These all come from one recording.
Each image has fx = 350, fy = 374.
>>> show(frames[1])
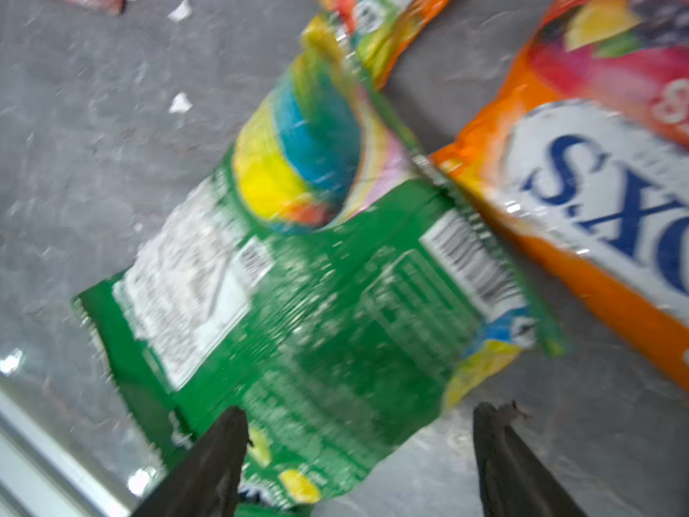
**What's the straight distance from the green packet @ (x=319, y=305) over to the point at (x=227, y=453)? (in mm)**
Approx. 43 mm

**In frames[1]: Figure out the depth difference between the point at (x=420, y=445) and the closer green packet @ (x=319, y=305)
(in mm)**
Approx. 33 mm

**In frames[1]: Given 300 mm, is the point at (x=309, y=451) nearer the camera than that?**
Yep

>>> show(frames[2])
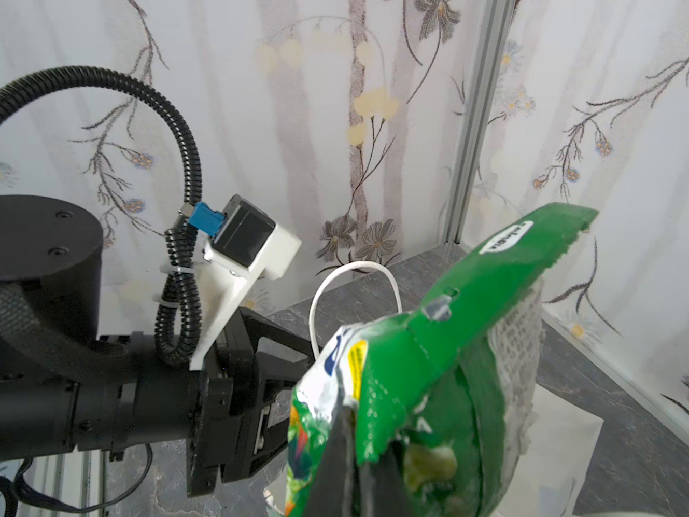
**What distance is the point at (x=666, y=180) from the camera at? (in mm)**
Approx. 453 mm

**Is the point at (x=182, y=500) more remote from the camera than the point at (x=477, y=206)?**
Nope

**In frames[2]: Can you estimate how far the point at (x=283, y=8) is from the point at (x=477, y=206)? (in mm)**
Approx. 534 mm

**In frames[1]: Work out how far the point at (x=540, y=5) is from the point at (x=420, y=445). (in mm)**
Approx. 164 mm

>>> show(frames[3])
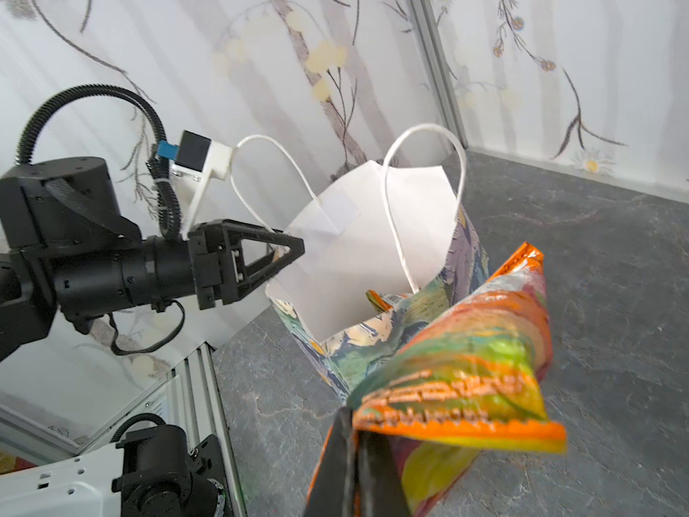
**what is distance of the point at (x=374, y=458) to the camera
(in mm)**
Approx. 79 mm

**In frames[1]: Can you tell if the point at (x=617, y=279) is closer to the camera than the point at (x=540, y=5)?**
Yep

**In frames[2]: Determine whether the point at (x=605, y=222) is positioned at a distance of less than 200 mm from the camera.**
Nope

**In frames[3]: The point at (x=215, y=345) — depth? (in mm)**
Approx. 779 mm

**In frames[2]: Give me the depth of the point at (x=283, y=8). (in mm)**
Approx. 430 mm

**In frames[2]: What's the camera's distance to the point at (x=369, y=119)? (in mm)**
Approx. 581 mm

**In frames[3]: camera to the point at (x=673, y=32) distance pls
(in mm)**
Approx. 404 mm

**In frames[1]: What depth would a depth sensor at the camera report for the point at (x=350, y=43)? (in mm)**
Approx. 122 mm

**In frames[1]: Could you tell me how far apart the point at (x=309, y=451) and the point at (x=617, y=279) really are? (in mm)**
Approx. 111 mm

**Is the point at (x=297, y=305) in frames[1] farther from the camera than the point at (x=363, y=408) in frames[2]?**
Yep

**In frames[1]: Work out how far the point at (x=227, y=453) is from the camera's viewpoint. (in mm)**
Approx. 93 mm

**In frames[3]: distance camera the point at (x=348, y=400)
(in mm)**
Approx. 87 mm

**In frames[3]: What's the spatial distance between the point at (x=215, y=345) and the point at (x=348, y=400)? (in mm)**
Approx. 758 mm

